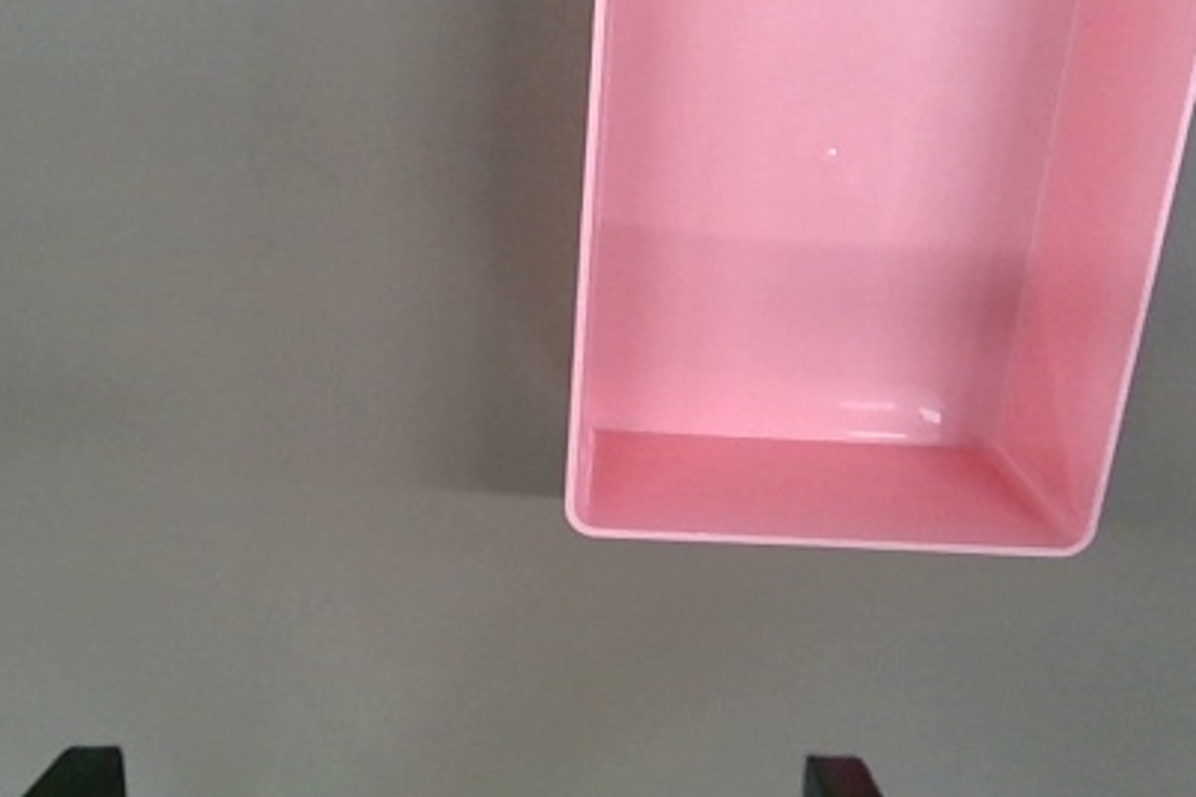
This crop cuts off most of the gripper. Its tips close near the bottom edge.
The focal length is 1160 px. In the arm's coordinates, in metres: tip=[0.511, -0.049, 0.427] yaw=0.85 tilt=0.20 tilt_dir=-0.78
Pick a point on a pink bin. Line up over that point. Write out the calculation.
Pink bin: pixel (1132, 176)
Where the gripper would land: (530, 215)
Offset right in the image ≈ 0.256 m
Offset up in the image ≈ 0.028 m
Image right, in the arm's axes = (cos(yaw), sin(yaw)) = (cos(0.85), sin(0.85)) = (0.660, 0.751)
Image up, in the arm's axes = (-sin(yaw), cos(yaw)) = (-0.751, 0.660)
Move = offset right × image right + offset up × image up = 0.256 × (0.660, 0.751) + 0.028 × (-0.751, 0.660) = (0.148, 0.211) m
New position = tip + move = (0.511, -0.049) + (0.148, 0.211) = (0.659, 0.162) m
Length of the move = √(0.148² + 0.211²) = 0.258 m
Lined up before moving (within 0.02 m)? 0.258 ≥ 0.02, so no
